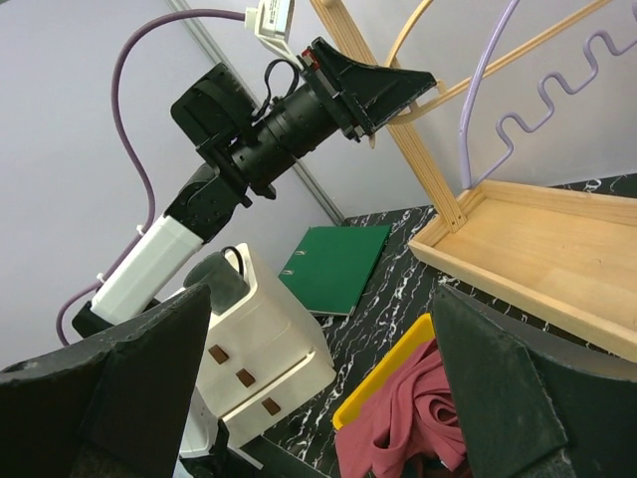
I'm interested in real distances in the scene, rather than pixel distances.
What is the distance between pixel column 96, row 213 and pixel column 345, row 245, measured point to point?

24.7 inches.

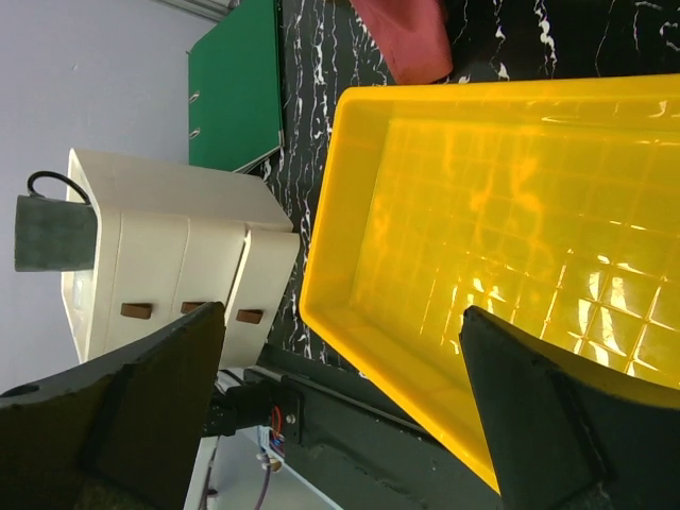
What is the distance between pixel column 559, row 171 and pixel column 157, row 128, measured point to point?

31.3 inches.

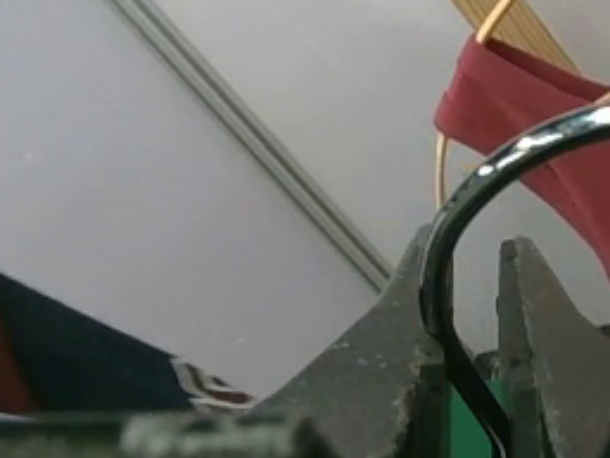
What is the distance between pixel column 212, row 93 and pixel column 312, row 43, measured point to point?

6.5 inches.

